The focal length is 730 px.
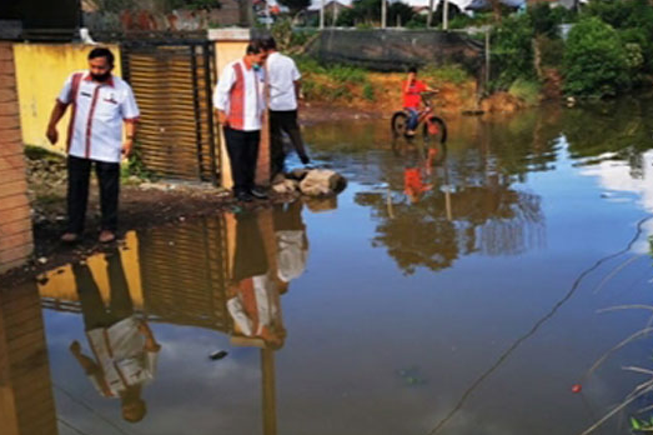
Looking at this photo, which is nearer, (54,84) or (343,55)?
(54,84)

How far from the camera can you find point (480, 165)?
10.6 metres

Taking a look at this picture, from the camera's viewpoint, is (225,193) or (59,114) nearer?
(59,114)

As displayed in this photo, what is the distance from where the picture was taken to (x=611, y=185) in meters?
9.25

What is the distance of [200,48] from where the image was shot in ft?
26.7

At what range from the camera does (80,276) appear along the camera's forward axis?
5.90 metres

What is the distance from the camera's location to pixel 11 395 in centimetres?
406

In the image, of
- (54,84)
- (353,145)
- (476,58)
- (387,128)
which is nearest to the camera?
(54,84)

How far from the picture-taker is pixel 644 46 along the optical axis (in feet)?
87.9

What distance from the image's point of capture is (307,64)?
1943cm

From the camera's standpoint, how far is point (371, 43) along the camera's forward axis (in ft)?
62.5

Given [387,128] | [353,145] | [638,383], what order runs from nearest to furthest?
[638,383] < [353,145] < [387,128]

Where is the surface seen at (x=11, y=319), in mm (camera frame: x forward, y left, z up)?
(5064, 2153, -696)

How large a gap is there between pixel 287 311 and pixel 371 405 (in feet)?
4.74

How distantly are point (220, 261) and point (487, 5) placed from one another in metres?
42.7

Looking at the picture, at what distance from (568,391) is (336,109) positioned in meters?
14.5

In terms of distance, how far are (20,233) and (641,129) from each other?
12.8 metres

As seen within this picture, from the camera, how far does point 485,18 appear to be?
27.2 meters

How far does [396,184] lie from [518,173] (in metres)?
1.92

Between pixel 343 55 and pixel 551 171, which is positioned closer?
pixel 551 171

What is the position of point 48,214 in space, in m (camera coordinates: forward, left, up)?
(7.46, 2.82, 0.03)

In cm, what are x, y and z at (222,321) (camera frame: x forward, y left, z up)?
(507, 71, -72)

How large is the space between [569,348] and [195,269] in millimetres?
3093
